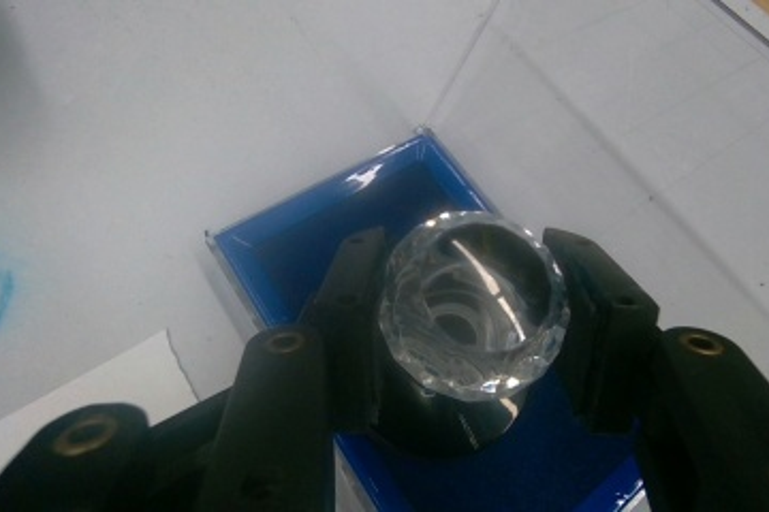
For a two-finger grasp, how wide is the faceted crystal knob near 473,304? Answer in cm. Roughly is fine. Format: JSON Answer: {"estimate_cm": 3}
